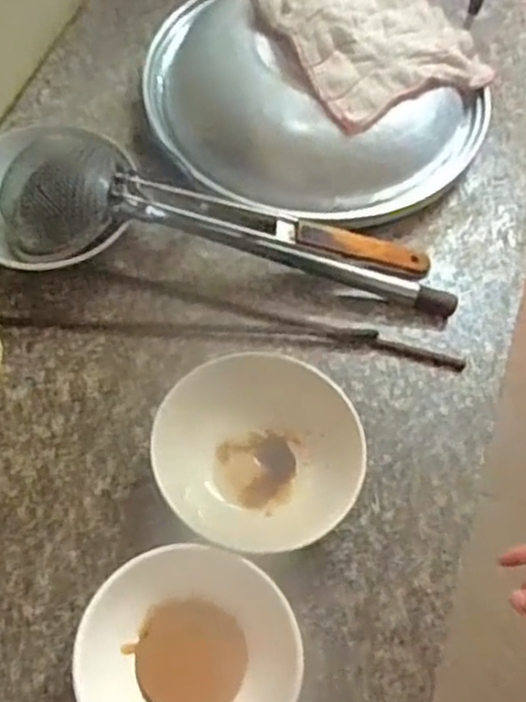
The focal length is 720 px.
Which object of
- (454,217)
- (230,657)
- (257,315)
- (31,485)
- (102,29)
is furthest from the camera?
(102,29)

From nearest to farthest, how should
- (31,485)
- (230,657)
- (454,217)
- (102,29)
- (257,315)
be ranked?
(230,657)
(31,485)
(257,315)
(454,217)
(102,29)

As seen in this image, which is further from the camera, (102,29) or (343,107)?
(102,29)

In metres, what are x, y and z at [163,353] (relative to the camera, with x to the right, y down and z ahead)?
(-0.102, 0.004, 0.736)

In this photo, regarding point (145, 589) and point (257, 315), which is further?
point (257, 315)

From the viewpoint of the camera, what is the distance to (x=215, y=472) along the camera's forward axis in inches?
26.24

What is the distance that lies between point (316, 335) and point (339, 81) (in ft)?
0.91

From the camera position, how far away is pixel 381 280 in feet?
2.56

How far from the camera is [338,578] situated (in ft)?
2.06

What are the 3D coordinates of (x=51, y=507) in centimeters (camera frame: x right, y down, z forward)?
(-19.7, 14.6, 65.7)

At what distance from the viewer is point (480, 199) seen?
0.86 metres

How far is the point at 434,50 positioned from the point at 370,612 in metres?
0.61

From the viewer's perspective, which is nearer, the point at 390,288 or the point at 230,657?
the point at 230,657

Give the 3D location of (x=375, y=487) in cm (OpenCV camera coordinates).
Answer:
(10.6, 13.0, 68.1)

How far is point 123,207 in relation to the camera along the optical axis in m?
0.74

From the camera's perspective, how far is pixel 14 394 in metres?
0.71

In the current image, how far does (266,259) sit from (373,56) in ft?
0.82

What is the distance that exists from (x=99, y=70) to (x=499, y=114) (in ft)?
1.66

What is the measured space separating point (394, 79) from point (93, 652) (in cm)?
65.2

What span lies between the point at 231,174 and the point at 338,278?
0.19 m

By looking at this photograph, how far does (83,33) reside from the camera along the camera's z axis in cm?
101.7

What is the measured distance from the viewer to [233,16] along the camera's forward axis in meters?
0.86

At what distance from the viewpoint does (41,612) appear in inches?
23.90
